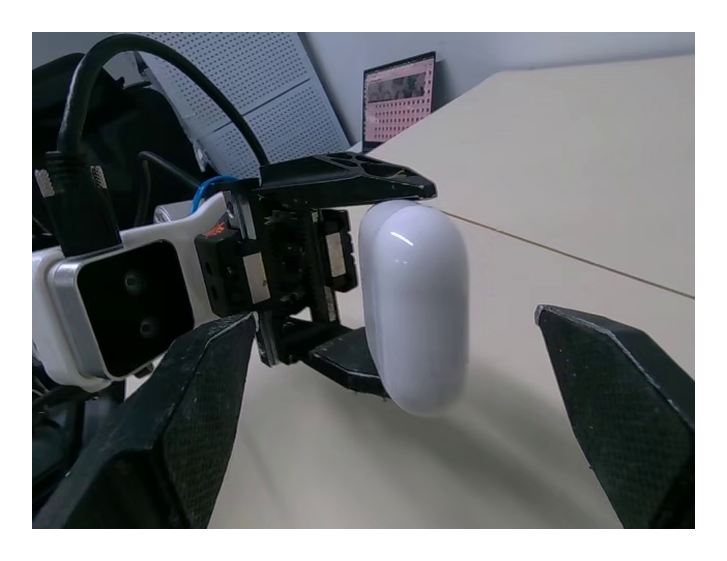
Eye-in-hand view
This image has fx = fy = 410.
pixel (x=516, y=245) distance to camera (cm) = 36
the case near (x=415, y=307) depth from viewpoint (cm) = 9
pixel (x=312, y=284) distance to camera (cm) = 18
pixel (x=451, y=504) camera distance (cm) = 21
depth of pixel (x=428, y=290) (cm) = 9
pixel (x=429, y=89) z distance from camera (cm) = 93
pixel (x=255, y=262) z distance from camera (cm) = 16
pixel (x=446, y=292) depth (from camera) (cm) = 9
